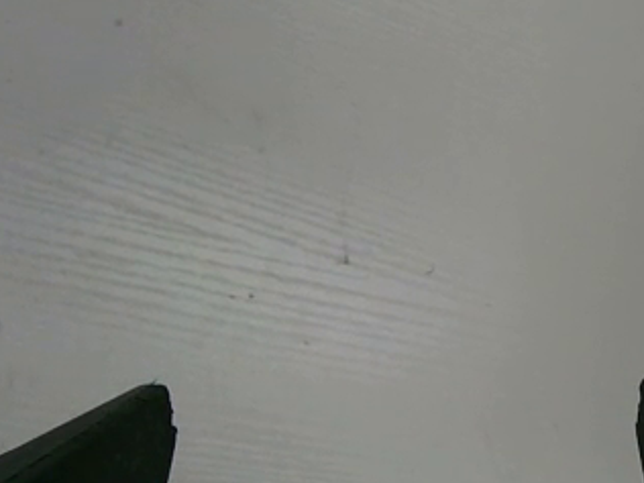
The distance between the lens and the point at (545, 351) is 34.9 cm.
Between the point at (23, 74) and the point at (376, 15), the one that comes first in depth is the point at (23, 74).
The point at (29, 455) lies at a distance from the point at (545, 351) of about 27.7 cm.
